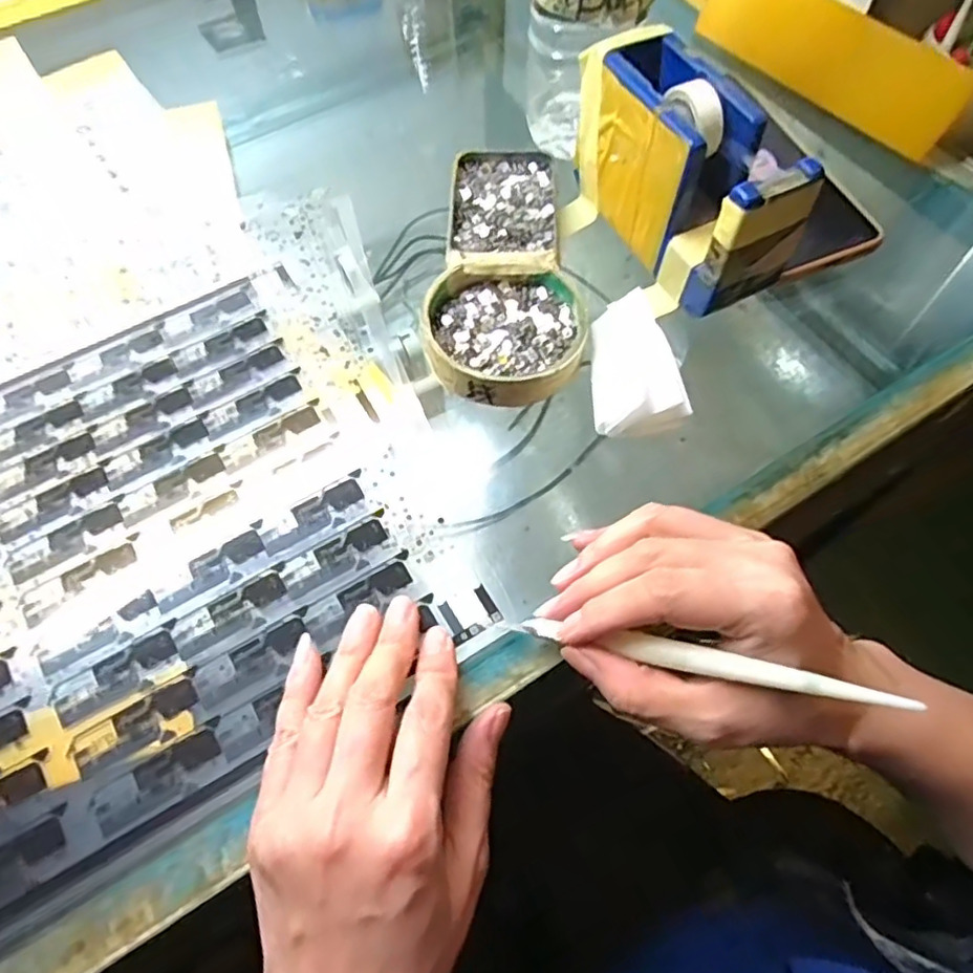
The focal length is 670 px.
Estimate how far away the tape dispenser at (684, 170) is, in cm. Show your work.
Opposite edges: (579, 57), (788, 263)
True size ≈ 15.2 cm
Apparent size = √((788 − 579)² + (263 − 57)²) = 293 px
Distance = focal length × true size ÷ apparent size = 670 × 15.2 ÷ 293 = 34.8 cm
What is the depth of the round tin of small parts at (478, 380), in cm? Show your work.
Opposite edges: (422, 337), (588, 337)
True size ≈ 8.4 cm
Apparent size = 588 − 422 = 166 px
Distance = focal length × true size ÷ apparent size = 670 × 8.4 ÷ 166 = 33.9 cm
